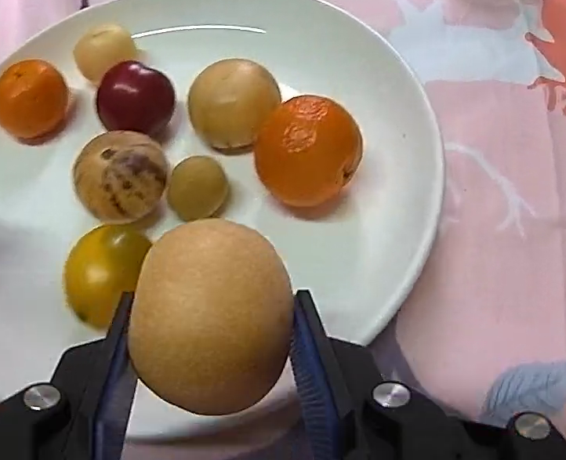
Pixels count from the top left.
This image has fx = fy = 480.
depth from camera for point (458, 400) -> Approx. 16.7 cm.
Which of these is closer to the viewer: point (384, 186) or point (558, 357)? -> Point (558, 357).
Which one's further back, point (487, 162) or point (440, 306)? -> Point (487, 162).
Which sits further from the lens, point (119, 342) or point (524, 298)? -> Point (524, 298).
